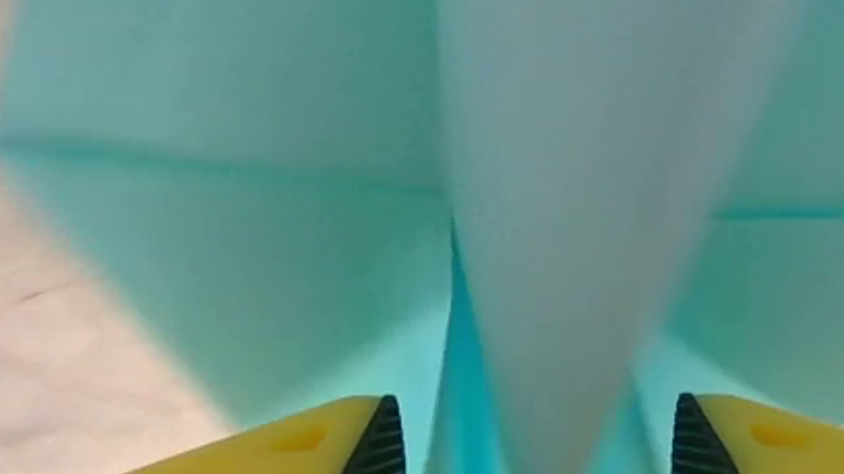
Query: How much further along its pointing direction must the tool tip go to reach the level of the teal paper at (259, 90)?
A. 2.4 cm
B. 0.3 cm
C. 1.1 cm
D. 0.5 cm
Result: A.
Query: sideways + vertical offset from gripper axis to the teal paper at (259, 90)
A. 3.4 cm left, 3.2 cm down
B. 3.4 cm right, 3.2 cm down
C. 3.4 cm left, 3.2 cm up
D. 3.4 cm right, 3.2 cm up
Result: C.
